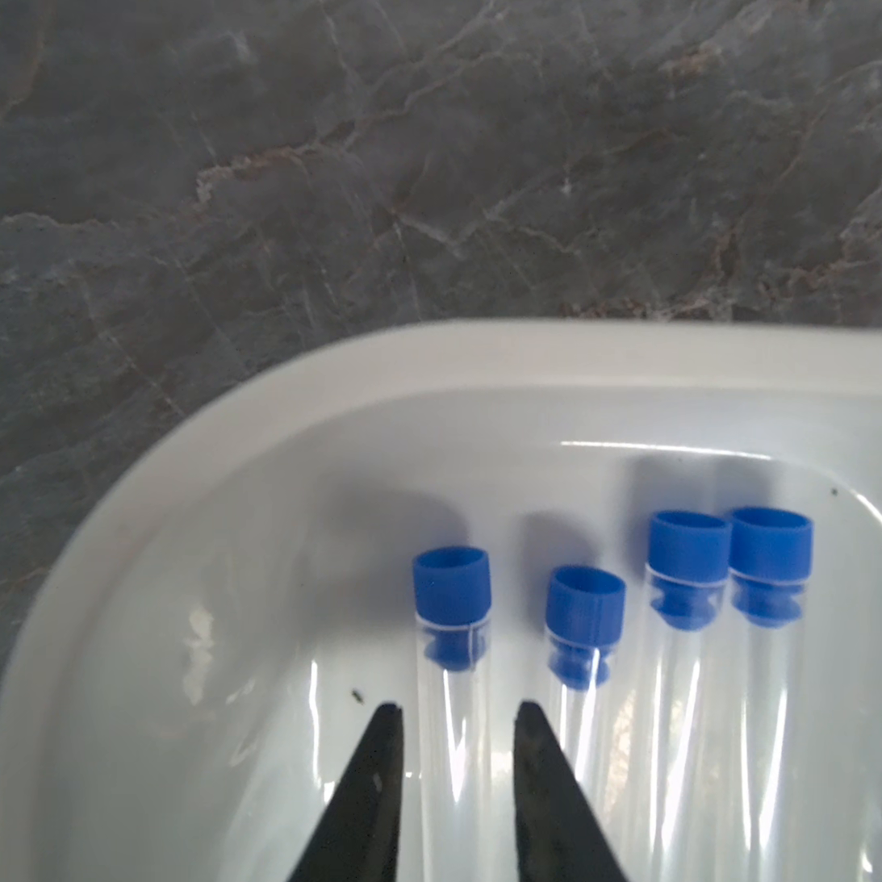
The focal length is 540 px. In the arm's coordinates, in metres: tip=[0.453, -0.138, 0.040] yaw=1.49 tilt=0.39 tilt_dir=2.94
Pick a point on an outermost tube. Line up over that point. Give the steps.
Outermost tube: at (457, 767)
Going straight down, the gripper lands at: (448, 675)
Offset right in the image ≈ 0.002 m
Offset up in the image ≈ -0.021 m
Image right, in the arm's axes = (cos(yaw), sin(yaw)) = (cos(1.49), sin(1.49)) = (0.081, 0.997)
Image up, in the arm's axes = (-sin(yaw), cos(yaw)) = (-0.997, 0.081)
Move = offset right * image right + offset up * image up = 0.002 * (0.081, 0.997) + (-0.021) * (-0.997, 0.081) = (0.021, 0.000) m
Goal = tip + move = (0.453, -0.138) + (0.021, 0.000) = (0.474, -0.138) m
Length of the move = sqrt(0.021^2 + 0.000^2) = 0.021 m
Lined up before moving (within 0.02 m)? 0.021 >= 0.02, so no
